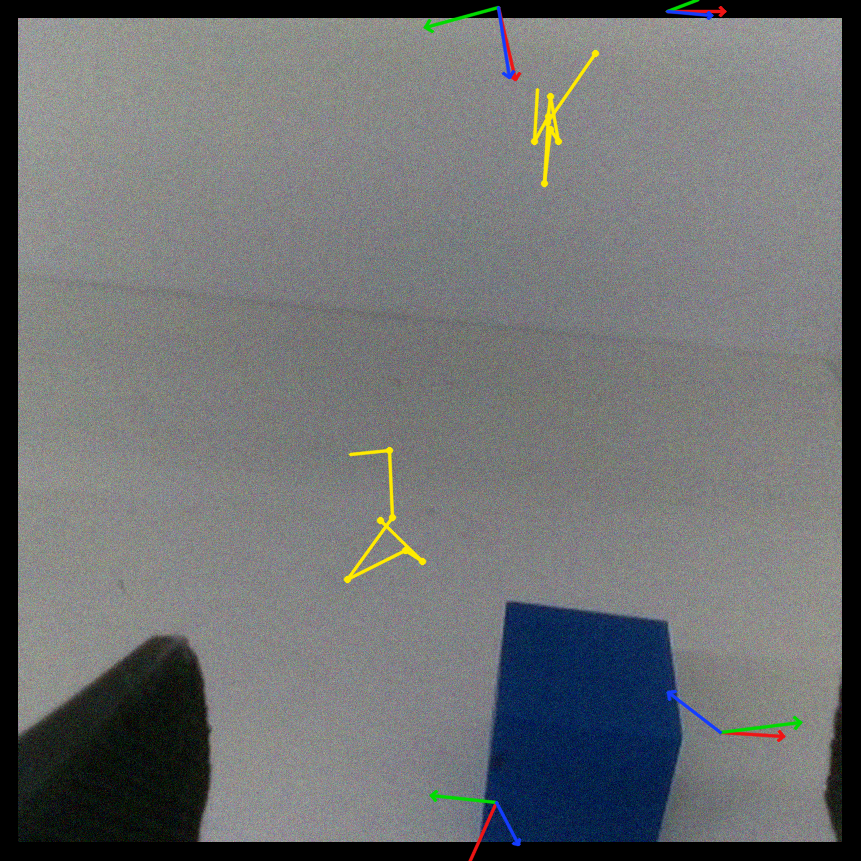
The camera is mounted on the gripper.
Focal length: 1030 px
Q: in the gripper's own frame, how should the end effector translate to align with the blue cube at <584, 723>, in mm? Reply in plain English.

23 millimetres to the right and 88 millimetres down, then it's aligned.

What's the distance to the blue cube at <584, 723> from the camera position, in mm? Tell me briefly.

The blue cube at <584, 723> sits about 263 millimetres away.

